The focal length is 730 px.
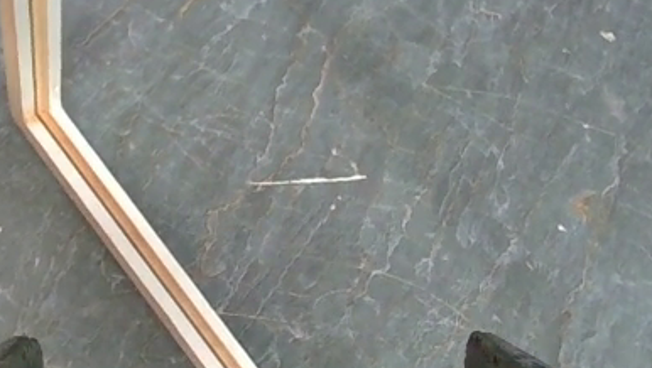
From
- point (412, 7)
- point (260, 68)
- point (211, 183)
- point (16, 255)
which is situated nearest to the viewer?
point (16, 255)

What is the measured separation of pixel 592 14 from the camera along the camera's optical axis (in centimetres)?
51.3

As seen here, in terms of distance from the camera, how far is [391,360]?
39.6 cm

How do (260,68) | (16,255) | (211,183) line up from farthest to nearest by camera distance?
(260,68) → (211,183) → (16,255)

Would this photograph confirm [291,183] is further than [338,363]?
Yes

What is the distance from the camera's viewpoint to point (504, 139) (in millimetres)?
463

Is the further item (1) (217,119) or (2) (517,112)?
(2) (517,112)

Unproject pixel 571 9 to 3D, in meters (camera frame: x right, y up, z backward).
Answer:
(0.160, 0.114, -0.511)

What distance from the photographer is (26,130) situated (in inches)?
15.17

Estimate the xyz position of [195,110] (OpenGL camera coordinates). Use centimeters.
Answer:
(-7.7, 4.2, -42.8)

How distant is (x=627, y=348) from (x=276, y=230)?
0.700ft

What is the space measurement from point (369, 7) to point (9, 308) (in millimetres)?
283

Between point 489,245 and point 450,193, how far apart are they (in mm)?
38

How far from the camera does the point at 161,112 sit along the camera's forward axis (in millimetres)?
423

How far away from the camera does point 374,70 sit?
46.2 centimetres

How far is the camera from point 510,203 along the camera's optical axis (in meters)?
0.447

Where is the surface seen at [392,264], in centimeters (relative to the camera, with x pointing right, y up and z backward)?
(3.7, -4.6, -41.7)

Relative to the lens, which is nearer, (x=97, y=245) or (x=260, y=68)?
(x=97, y=245)

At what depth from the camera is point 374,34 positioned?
18.59 inches

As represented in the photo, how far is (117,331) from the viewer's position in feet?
1.216

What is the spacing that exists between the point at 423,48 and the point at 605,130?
0.126 m

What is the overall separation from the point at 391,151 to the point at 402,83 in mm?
47

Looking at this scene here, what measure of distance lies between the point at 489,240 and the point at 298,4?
0.187m
